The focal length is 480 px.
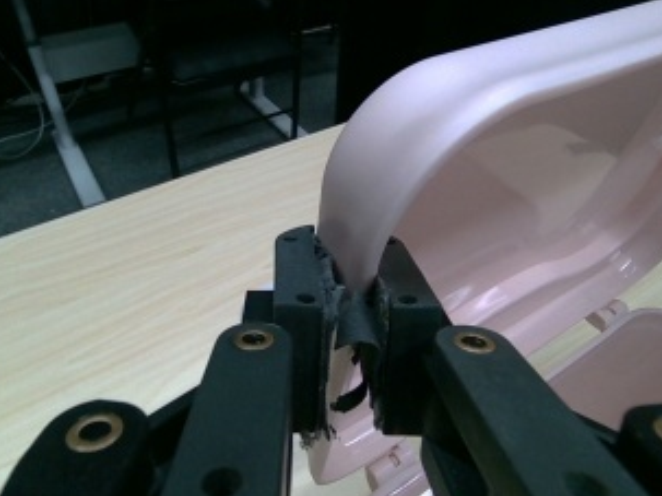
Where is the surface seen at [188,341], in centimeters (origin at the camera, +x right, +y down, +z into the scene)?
(-11.3, 7.4, 36.9)

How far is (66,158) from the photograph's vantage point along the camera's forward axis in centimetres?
151.5

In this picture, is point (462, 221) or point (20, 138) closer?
point (462, 221)

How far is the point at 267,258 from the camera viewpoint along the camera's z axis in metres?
0.442

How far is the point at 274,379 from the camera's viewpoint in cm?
6.4

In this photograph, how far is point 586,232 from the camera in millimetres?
246

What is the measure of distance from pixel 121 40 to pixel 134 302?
1370 mm

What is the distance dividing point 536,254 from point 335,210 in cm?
16.8

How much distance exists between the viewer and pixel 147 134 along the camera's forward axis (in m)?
1.695

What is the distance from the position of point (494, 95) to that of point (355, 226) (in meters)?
0.035

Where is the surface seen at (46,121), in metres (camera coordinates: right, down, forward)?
(-1.064, -0.475, 1.689)

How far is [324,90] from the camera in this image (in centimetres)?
207.9

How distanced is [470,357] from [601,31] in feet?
0.281

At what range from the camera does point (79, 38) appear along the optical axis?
139.1 cm

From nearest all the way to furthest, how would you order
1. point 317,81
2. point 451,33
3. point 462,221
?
1. point 462,221
2. point 451,33
3. point 317,81

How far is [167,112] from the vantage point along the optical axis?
1256 mm

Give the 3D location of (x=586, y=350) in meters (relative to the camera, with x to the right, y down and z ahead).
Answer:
(0.128, 0.052, 0.248)

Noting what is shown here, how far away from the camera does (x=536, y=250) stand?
23.4 centimetres

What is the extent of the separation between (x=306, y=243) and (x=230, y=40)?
4.459ft

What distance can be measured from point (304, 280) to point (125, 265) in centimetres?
37.9

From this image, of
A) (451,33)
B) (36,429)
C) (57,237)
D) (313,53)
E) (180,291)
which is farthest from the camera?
(313,53)

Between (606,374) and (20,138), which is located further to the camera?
(20,138)

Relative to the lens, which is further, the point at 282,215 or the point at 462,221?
the point at 282,215
